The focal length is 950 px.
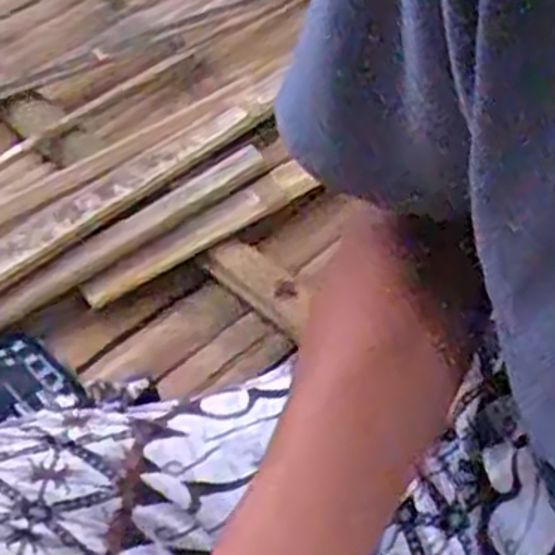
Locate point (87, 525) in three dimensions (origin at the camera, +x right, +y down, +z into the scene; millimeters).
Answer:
(-83, 108, 426)

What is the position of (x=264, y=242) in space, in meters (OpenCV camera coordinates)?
(-0.010, -0.026, 0.702)

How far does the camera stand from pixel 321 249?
0.704 metres

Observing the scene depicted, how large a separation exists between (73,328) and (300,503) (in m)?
0.337

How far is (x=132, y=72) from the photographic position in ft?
2.613

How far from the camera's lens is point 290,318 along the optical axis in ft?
2.198

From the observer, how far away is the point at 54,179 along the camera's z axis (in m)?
0.717

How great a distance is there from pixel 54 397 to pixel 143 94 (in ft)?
0.928

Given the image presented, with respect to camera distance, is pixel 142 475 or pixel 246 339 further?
pixel 246 339

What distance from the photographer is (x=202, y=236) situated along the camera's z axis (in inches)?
27.36

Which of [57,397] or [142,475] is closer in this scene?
[142,475]

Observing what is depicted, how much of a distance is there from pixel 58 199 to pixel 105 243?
0.182 feet

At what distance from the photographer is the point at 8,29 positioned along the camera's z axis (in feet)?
2.708

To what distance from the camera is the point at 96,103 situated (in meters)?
0.768

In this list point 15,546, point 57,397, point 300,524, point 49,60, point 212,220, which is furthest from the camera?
point 49,60

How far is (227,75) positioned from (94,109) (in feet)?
0.400

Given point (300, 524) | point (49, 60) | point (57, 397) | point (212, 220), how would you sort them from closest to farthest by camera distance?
point (300, 524)
point (57, 397)
point (212, 220)
point (49, 60)

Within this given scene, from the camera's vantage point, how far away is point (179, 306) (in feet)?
2.232

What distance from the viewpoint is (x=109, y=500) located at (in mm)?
435

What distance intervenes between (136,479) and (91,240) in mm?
266

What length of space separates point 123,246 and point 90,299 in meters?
0.045

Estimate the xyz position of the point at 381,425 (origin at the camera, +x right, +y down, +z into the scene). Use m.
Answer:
(0.040, 0.057, 0.378)

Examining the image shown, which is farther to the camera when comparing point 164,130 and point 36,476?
point 164,130
